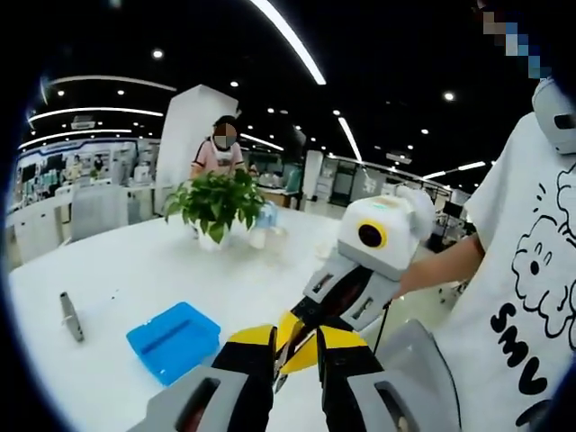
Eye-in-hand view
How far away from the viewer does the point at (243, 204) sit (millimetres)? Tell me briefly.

639 millimeters or so.

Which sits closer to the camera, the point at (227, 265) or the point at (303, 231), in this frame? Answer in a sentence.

The point at (227, 265) sits closer.

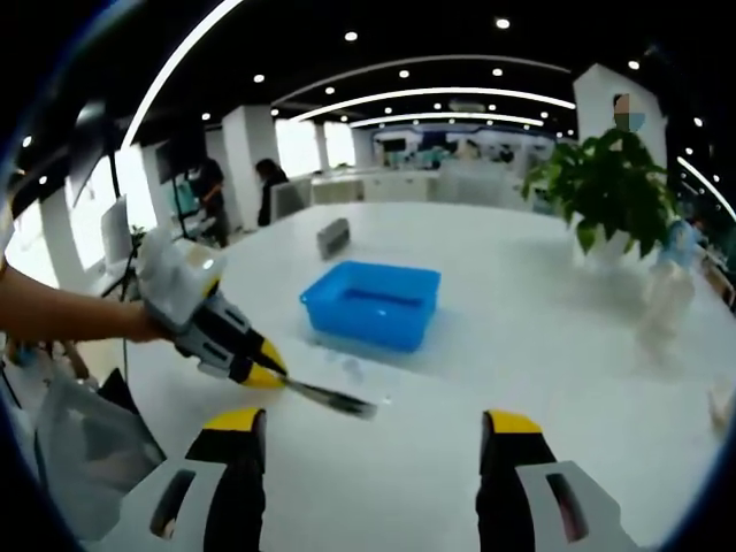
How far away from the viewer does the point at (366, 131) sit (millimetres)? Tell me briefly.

4930 millimeters or so.

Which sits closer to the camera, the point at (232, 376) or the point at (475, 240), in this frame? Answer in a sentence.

The point at (232, 376) sits closer.

